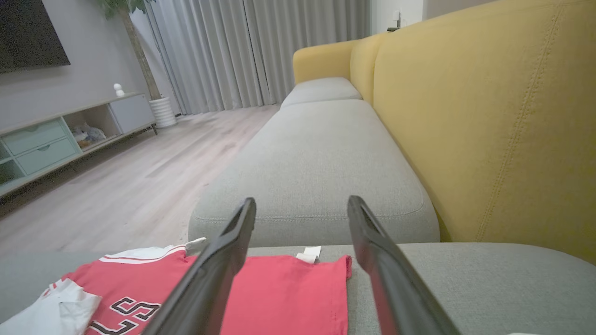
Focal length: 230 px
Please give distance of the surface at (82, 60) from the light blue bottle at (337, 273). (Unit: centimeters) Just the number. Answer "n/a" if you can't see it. n/a
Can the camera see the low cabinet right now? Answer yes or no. yes
